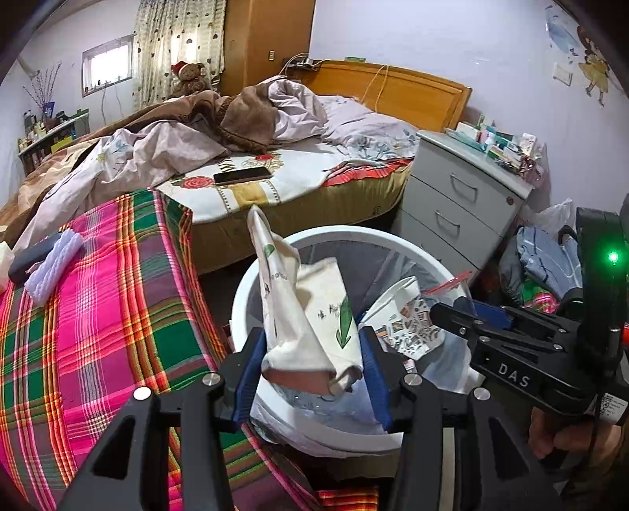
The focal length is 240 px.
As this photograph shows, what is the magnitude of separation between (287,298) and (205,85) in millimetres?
2608

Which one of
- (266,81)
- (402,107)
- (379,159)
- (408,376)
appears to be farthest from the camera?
(266,81)

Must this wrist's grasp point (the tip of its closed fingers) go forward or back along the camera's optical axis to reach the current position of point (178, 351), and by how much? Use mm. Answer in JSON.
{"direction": "forward", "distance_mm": 38}

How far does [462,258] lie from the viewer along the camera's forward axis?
2.243 feet

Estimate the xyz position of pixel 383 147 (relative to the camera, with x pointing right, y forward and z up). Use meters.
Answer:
(0.267, 0.785, 0.459)

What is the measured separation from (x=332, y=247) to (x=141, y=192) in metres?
0.333

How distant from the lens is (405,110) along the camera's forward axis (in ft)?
3.049

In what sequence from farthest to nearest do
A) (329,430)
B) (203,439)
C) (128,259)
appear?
(128,259)
(329,430)
(203,439)

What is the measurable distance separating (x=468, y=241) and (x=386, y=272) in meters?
0.529

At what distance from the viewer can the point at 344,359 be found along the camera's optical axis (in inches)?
3.87

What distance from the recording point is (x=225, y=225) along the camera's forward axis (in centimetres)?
53.5

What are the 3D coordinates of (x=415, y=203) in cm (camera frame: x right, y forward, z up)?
(36.2, 75.9, 23.7)

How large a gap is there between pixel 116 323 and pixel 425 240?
2.849 ft

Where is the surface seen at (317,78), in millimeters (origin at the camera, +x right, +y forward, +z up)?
(48, 1335, 1390)

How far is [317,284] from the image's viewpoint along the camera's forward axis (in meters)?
0.124

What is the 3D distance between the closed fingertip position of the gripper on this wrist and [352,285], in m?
0.203

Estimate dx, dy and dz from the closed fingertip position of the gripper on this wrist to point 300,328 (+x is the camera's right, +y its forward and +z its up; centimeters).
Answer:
(-0.4, -3.3, 1.2)

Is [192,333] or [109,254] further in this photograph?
[109,254]

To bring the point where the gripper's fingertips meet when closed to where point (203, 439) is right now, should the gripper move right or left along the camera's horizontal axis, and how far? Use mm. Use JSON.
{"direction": "left", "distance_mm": 28}

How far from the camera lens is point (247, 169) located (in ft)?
2.159

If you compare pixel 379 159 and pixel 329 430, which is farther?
pixel 379 159

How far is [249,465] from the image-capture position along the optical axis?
118mm

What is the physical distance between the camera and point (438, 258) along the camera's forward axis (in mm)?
767

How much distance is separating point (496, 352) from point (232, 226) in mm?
554

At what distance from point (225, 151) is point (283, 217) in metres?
0.352

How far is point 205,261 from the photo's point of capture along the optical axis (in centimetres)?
55.8

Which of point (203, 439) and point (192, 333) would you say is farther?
point (192, 333)
